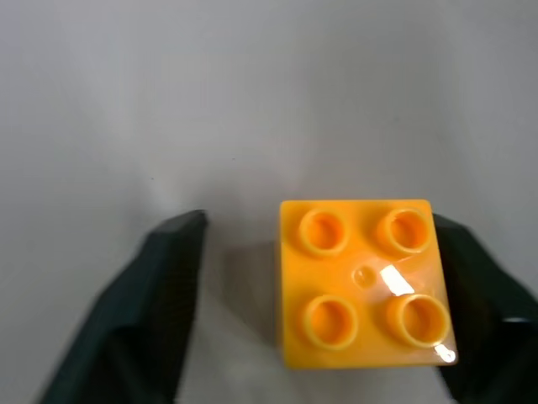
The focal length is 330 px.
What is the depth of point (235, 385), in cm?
8.5
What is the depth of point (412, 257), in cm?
7.1
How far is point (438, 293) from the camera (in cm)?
7.1
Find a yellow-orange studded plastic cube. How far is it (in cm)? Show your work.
Pixel: (363, 302)
Edges: (366, 201), (367, 366)
Size in pixels = √((367 − 366)² + (366 − 201)²) = 165 px
Real size ≈ 3.5 cm
Distance from the camera = focal length × real size / size in pixels = 330 × 3.5 / 165 = 7.0 cm
